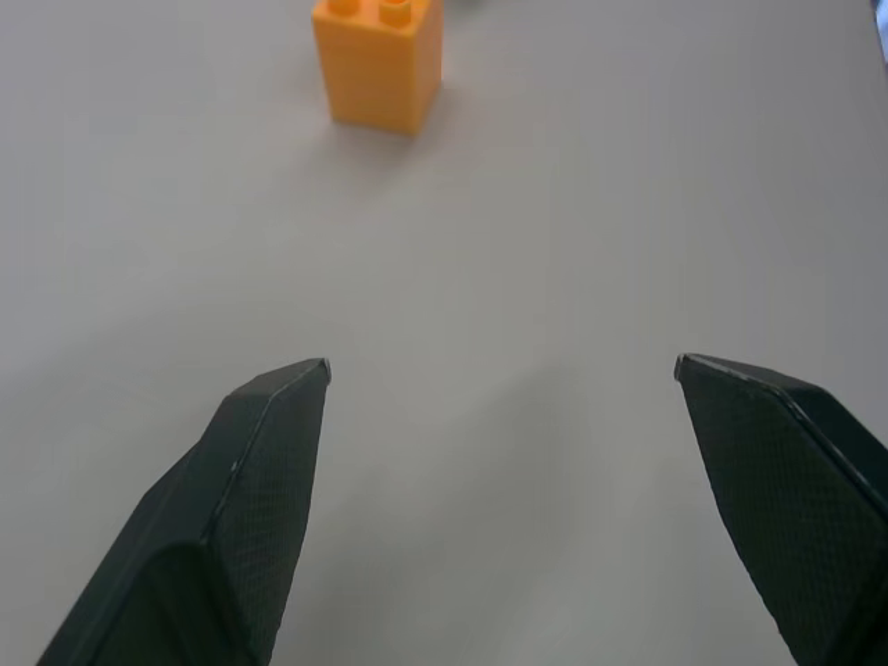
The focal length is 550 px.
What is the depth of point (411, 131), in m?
0.166
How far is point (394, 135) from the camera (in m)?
0.168
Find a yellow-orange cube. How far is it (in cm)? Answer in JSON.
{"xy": [378, 45], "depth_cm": 14.5}
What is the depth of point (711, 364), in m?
0.095
